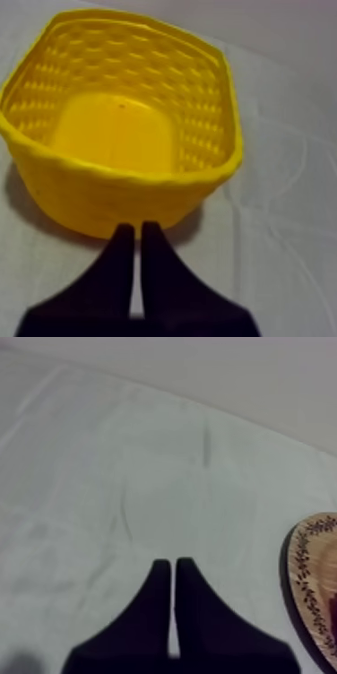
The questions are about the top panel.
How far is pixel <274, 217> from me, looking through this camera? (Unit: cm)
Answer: 36.2 centimetres
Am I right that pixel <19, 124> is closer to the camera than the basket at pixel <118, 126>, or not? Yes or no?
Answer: yes
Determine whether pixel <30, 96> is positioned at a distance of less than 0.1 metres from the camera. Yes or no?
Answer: no
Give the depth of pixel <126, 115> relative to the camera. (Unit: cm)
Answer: 39.3 centimetres
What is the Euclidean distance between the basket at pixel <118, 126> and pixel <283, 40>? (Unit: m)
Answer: 0.404 metres
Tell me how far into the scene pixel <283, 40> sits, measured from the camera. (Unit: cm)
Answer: 60.4 centimetres
